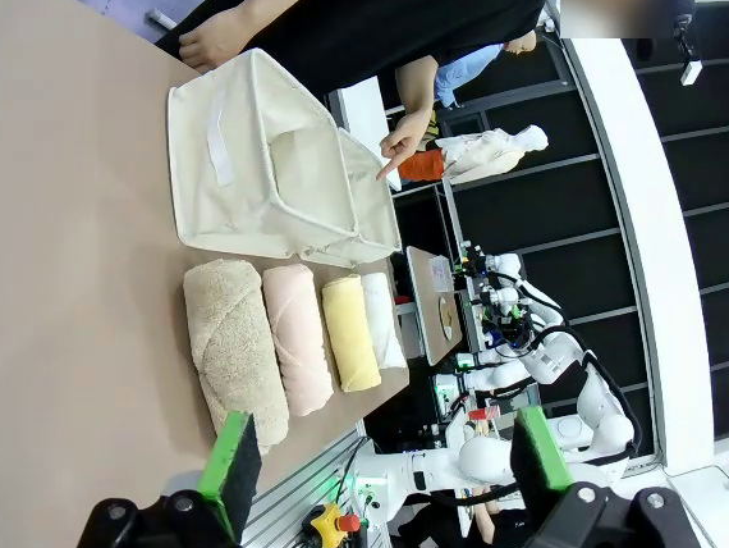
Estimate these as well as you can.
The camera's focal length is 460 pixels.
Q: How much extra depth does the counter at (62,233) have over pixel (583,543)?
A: about 0.27 m
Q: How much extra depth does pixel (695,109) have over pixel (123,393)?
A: about 3.01 m
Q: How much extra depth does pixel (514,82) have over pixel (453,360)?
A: about 1.59 m
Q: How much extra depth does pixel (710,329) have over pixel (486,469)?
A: about 2.38 m
